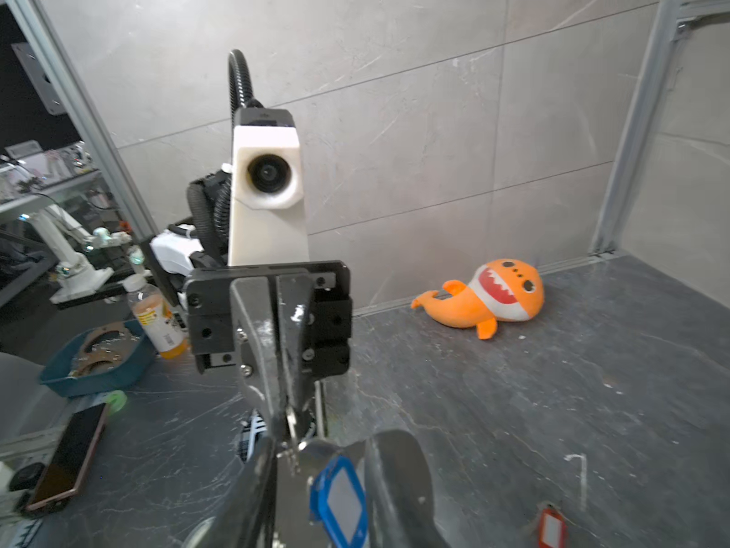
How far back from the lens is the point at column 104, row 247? 95.1 cm
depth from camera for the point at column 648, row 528 38.7 cm
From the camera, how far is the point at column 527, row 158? 70.9 cm
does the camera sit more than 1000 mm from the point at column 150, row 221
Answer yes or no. No
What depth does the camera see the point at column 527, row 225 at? 79.0 cm
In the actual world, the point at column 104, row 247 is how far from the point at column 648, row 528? 138.7 cm
